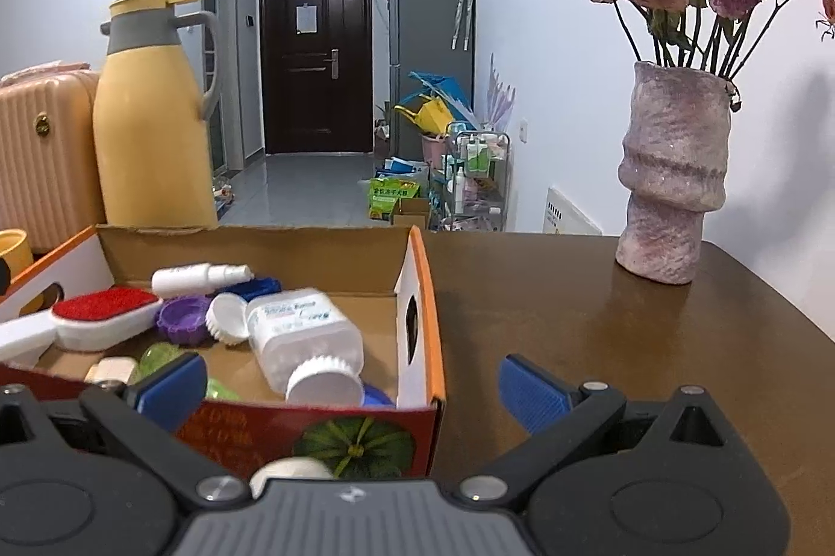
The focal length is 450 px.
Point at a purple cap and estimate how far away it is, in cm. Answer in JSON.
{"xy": [180, 321], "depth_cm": 33.9}
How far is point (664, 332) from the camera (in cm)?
33.8
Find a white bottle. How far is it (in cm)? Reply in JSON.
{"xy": [297, 326], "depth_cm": 27.2}
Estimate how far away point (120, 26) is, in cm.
40.3
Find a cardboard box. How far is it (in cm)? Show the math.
Position in the image: (411, 212)
Edge pixels: (392, 210), (429, 214)
Span in pixels = √((429 - 392)² + (214 - 210)²) = 37 px
True span ≈ 18.0 cm
Distance from the camera = focal length × true span / span in pixels = 450 × 18.0 / 37 = 218.9 cm
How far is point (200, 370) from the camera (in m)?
0.122
